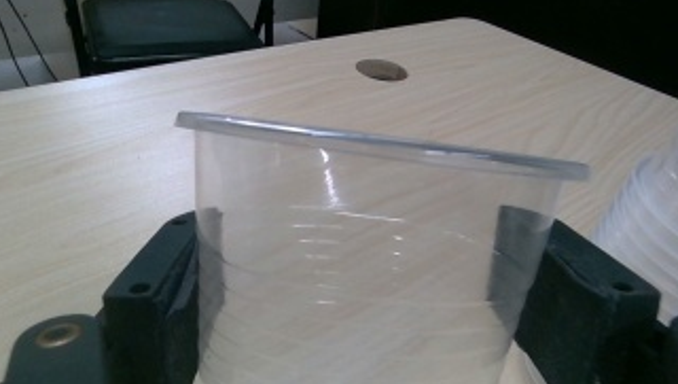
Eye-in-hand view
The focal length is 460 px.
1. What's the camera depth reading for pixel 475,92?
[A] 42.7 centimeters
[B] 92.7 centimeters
A
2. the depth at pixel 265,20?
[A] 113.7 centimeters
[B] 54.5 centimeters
A
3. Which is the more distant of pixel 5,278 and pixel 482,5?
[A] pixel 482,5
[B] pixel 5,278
A
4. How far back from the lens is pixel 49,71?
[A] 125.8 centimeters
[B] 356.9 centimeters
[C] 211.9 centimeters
A
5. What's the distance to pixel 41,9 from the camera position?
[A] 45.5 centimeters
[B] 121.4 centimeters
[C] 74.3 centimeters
B
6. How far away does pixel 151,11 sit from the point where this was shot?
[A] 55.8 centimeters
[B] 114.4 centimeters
B
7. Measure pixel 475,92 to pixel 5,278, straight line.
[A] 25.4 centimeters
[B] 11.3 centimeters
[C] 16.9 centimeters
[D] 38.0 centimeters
D
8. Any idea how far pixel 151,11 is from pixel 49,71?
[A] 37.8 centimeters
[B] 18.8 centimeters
A
